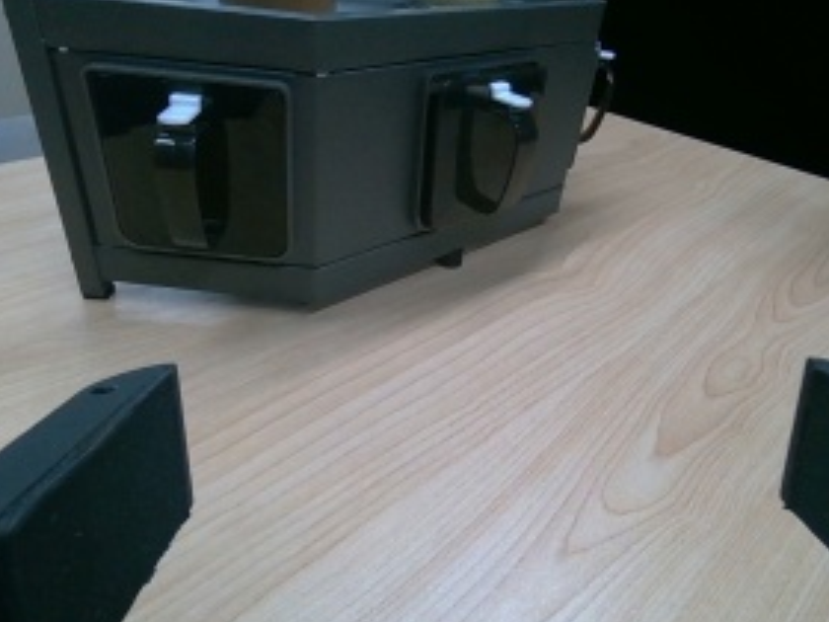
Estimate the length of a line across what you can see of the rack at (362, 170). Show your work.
Actual size ~ 33.9 cm
Opposite edges: (45, 149), (575, 149)
Size in the image = 575 - 45 = 530 px
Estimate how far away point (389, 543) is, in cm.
24.8
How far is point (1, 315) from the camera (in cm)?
35.4
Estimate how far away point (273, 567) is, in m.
0.234
